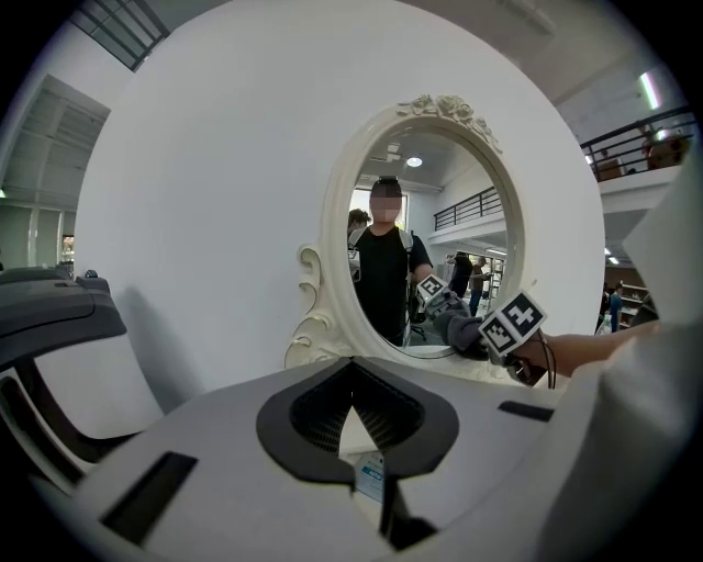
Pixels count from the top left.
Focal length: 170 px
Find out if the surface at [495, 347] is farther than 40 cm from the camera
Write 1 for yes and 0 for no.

0

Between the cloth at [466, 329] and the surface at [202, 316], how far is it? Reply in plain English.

Taking depth into account, the surface at [202, 316] and the cloth at [466, 329] are 60.8 cm apart.

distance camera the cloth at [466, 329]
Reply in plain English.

The distance from the camera to the cloth at [466, 329] is 31.9 cm.

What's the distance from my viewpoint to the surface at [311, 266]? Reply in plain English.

Seen from the camera, the surface at [311, 266] lies at a depth of 29.3 cm.

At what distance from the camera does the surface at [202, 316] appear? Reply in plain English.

The distance from the camera to the surface at [202, 316] comes out to 30.8 cm.

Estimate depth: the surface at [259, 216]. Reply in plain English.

In camera coordinates, the surface at [259, 216] has a depth of 28.3 cm.

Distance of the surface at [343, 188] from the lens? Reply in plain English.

The surface at [343, 188] is at a depth of 27.6 cm.

